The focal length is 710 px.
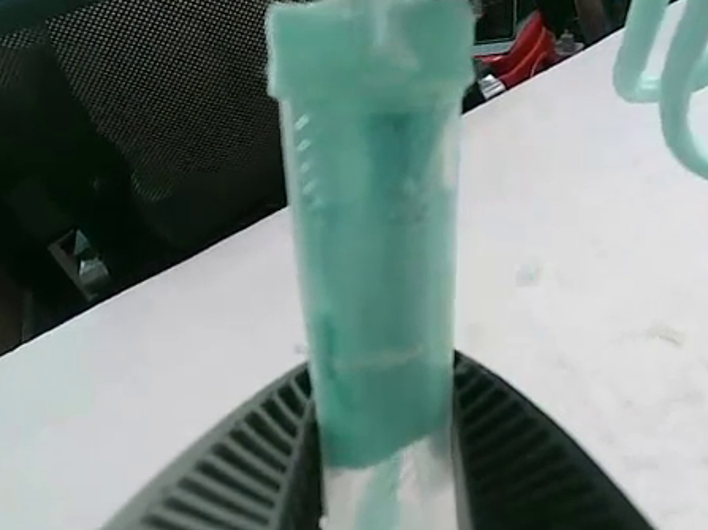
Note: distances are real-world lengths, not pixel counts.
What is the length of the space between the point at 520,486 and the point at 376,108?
0.176 feet

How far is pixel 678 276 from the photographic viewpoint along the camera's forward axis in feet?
1.079

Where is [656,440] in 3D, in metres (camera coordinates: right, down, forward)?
(0.117, 0.068, 0.274)

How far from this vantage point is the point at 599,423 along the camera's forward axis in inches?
11.34

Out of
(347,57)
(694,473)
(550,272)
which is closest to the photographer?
(347,57)

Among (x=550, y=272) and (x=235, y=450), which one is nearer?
(x=235, y=450)

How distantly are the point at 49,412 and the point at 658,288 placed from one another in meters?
0.332

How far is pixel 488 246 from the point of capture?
39.2cm

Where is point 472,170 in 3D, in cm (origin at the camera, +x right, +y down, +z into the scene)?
(7.6, -6.1, 45.1)

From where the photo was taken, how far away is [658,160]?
395 mm

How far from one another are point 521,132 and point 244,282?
0.671ft

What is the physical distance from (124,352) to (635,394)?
0.950ft

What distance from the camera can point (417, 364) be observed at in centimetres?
11.9

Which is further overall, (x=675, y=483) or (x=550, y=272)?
(x=550, y=272)

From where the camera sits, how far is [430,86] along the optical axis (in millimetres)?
94

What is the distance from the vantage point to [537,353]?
325 millimetres

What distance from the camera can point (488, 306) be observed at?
0.358m

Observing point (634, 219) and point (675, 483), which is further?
point (634, 219)

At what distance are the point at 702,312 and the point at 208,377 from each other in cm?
24.9

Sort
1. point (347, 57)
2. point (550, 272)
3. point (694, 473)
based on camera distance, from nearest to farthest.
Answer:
point (347, 57), point (694, 473), point (550, 272)

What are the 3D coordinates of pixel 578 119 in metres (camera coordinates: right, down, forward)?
(0.146, -0.095, 0.452)

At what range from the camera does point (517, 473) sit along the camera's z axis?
0.098 metres
